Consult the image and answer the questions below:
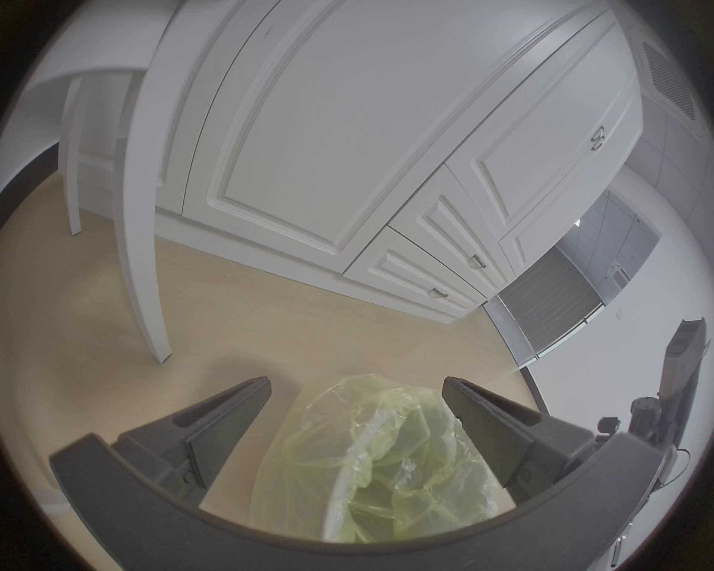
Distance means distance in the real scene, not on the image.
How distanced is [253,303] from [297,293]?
5.04 inches

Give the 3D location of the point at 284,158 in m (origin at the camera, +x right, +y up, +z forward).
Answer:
(-0.121, 0.216, 0.277)

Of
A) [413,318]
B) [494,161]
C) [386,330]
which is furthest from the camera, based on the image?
[413,318]

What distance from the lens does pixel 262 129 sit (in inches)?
9.04

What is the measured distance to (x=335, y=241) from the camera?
1.427ft

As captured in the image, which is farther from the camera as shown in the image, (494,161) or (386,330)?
(386,330)

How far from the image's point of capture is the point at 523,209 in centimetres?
46.3

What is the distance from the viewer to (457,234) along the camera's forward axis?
48.7 centimetres

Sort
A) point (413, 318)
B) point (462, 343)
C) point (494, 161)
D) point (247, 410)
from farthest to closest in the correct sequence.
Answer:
point (462, 343), point (413, 318), point (494, 161), point (247, 410)

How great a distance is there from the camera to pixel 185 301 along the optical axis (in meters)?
0.287

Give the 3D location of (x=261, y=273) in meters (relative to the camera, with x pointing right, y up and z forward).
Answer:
(-0.239, 0.033, 0.457)

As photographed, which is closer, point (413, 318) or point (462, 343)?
point (413, 318)

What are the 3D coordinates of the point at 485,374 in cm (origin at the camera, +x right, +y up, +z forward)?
(76.2, -51.9, 93.6)

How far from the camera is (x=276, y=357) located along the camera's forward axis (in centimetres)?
34.7

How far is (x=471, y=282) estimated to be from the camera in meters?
0.703

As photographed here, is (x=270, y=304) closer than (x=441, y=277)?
Yes

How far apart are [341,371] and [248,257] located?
1.134ft

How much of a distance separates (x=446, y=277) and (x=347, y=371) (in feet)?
1.497

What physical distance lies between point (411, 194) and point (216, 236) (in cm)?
43.2

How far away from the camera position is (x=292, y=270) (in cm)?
48.3

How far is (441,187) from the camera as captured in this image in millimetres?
372

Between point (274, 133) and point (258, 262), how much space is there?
0.957 feet

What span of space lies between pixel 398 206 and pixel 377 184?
0.071 m
